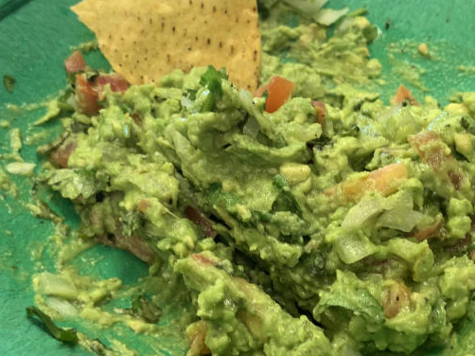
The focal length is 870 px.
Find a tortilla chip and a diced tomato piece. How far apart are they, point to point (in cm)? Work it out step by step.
Tortilla chip: at (182, 10), depth ~ 28.5 cm
Diced tomato piece: at (377, 181), depth ~ 23.1 cm
Difference across the image ~ 8.1 cm
Depth difference = 28.5 - 23.1 = 5.4 cm
Distance = sqrt(difference across the image**2 + depth difference**2) = sqrt(8.1**2 + 5.4**2) = 9.7 cm
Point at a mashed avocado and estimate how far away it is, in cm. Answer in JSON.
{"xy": [311, 208], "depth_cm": 23.4}
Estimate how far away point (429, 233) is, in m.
0.230
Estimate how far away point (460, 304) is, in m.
0.227
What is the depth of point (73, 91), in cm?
27.9
